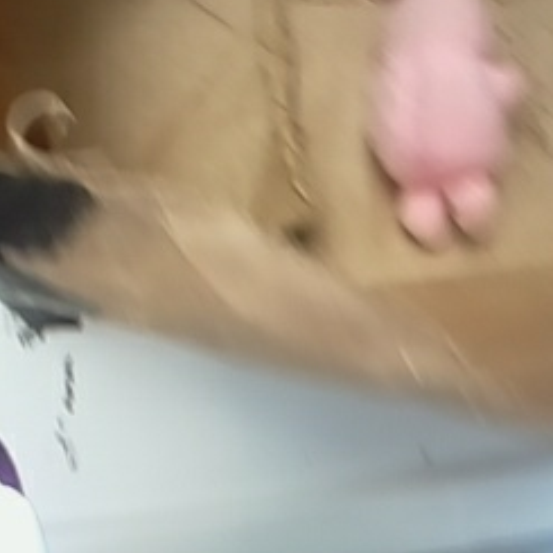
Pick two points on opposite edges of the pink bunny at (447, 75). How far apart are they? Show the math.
Real span ≈ 4.6 cm
Endpoints: (375, 78), (517, 73)
Span in the image = √((517 − 375)² + (78 − 73)²) = 142 px
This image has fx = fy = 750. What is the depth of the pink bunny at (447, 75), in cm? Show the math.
Depth = focal length × real span / span in the image = 750 × 4.6 / 142 = 24.3 cm
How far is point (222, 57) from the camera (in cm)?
24.6
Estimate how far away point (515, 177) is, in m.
0.239
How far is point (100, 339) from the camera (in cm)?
24.1
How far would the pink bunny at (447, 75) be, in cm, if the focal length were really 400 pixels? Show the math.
Depth = focal length × real span / span in the image = 400 × 4.6 / 142 = 13.0 cm
